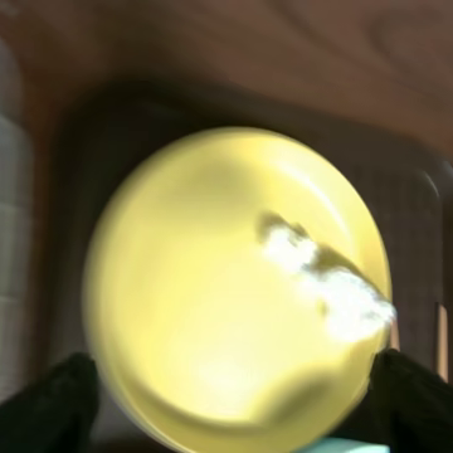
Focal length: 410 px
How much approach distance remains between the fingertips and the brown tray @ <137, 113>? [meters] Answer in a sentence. The approach-axis offset between the TCP and the brown tray @ <137, 113> is 0.172 metres.
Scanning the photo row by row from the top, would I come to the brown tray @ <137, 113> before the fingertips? Yes.
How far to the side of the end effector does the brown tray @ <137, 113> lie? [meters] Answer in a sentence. The off-center distance of the brown tray @ <137, 113> from the gripper centerline is 0.054 metres to the left.
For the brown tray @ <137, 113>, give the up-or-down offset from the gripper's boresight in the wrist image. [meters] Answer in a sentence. In tool coordinates, the vertical delta from the gripper's pointing axis to the brown tray @ <137, 113> is 0.027 metres up.
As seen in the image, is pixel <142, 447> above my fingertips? No.
